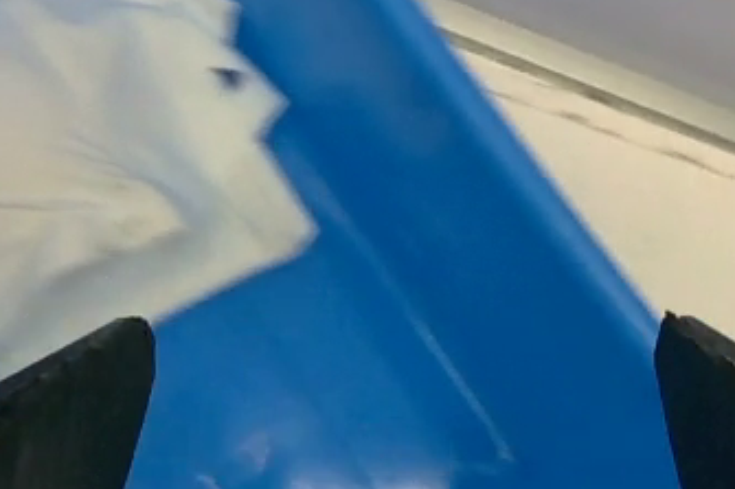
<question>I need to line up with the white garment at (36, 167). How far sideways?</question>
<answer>Left 15.8 cm</answer>
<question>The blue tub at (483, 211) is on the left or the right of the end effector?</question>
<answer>Right</answer>
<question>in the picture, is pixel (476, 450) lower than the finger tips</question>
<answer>Yes</answer>
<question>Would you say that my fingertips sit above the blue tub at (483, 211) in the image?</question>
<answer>No</answer>
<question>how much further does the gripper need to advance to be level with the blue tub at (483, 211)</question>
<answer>Around 14.3 cm</answer>
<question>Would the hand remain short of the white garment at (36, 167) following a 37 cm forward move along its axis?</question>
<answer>No</answer>
